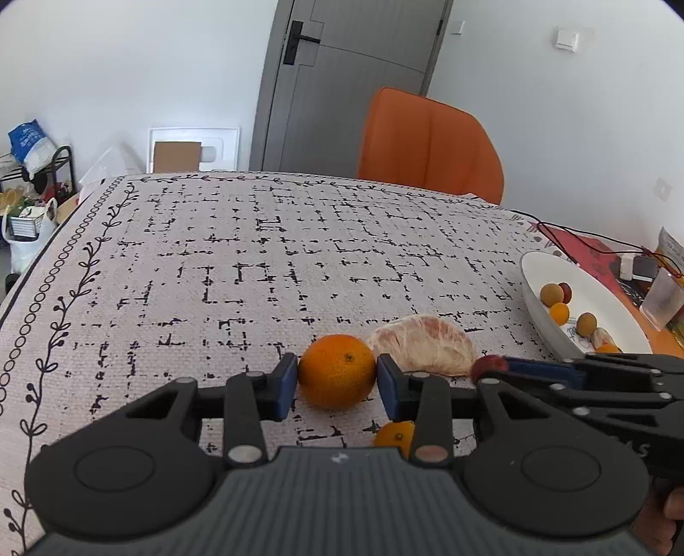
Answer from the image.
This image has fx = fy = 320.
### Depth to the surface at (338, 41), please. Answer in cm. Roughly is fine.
122 cm

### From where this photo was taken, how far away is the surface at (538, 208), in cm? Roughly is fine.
96 cm

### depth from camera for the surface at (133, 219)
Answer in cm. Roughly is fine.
26 cm

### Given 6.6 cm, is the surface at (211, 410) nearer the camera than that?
no

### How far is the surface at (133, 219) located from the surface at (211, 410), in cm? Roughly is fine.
26 cm

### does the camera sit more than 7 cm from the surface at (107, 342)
yes

